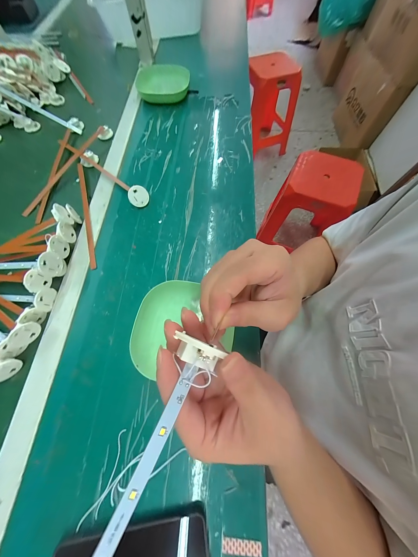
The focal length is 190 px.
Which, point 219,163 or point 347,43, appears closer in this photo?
point 219,163

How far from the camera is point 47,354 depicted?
29.1 centimetres

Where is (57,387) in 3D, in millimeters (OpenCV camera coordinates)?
(-216, 156, 273)

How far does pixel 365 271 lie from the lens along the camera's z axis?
212mm

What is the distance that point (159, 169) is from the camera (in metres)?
0.433

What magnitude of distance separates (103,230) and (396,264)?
0.440m

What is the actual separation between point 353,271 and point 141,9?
0.915 metres

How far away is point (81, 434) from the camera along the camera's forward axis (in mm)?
253

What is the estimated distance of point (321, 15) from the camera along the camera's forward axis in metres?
1.486

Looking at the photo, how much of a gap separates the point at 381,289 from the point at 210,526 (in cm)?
33.3

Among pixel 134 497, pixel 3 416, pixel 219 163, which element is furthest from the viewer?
pixel 219 163

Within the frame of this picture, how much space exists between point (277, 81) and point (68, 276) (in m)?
1.544

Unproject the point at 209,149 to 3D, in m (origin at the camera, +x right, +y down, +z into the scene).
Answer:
(0.002, -0.311, 0.458)

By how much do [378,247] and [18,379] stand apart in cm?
51.1

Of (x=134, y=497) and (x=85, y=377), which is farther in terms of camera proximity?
(x=85, y=377)

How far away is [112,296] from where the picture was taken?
321mm

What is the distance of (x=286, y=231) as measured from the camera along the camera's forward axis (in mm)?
1257

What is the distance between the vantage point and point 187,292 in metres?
0.312

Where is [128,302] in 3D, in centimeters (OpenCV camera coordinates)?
(-13.5, 4.0, 31.7)

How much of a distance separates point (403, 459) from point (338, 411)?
8.3 cm

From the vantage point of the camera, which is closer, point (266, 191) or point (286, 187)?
point (286, 187)

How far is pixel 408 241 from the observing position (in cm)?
17.7

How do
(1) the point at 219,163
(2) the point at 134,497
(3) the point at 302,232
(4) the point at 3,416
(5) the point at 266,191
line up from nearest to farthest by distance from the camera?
(2) the point at 134,497
(4) the point at 3,416
(1) the point at 219,163
(3) the point at 302,232
(5) the point at 266,191
